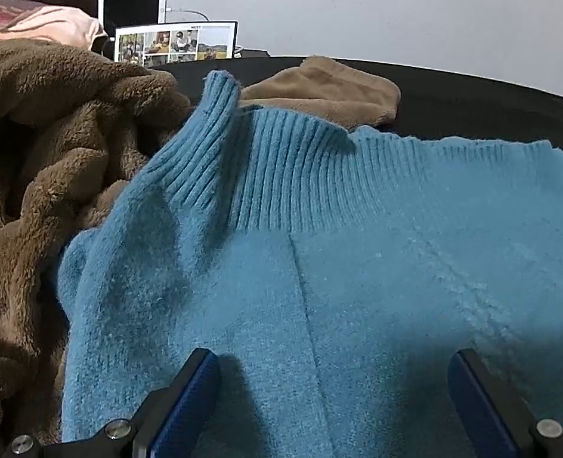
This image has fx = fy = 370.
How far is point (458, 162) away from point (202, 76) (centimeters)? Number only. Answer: 27.6
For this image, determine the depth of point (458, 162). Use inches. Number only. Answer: 9.4
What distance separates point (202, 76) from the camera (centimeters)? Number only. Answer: 36.9
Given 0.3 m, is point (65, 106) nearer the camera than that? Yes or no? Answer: Yes
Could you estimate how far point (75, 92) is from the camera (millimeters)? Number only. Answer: 163
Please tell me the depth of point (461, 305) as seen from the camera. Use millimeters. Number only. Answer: 140
